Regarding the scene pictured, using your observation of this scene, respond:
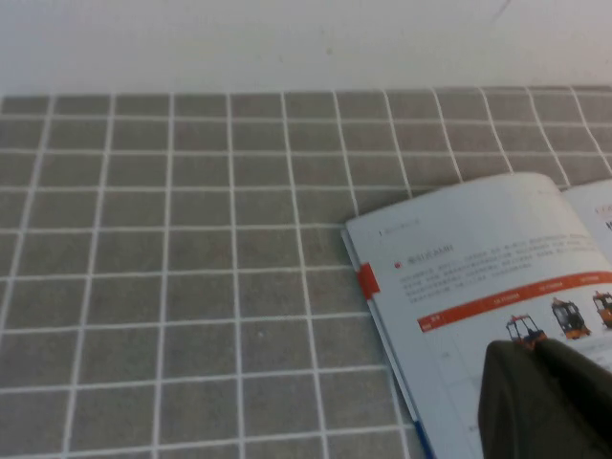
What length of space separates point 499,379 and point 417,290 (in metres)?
0.305

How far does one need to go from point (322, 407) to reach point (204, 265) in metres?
0.130

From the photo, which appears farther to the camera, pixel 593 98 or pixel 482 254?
pixel 593 98

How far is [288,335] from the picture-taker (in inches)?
15.19

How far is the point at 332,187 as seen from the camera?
18.68 inches

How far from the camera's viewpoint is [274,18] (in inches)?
18.63

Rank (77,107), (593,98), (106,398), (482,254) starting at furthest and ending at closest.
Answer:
(593,98) > (77,107) > (482,254) > (106,398)

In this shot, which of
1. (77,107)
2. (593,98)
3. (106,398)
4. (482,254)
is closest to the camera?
(106,398)

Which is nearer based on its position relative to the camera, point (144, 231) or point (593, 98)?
point (144, 231)

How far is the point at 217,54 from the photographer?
19.46 inches

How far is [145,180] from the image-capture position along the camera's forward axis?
45.4cm

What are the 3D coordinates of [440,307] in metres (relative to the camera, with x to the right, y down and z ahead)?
(0.094, 0.048, 0.394)

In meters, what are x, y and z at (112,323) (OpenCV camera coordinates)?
(-0.122, 0.056, 0.374)

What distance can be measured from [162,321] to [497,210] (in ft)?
0.870

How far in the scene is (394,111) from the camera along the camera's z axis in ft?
1.781

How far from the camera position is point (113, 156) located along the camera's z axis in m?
0.465

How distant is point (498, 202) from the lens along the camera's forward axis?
18.03 inches

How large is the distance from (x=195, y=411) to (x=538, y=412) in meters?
0.292

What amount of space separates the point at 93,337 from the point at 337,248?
18.1 centimetres

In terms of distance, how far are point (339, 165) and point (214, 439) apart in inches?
9.83

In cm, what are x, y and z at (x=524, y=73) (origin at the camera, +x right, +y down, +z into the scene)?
(21.8, -16.1, 57.1)

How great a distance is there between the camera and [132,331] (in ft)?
1.223

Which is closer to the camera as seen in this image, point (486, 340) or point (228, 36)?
point (486, 340)
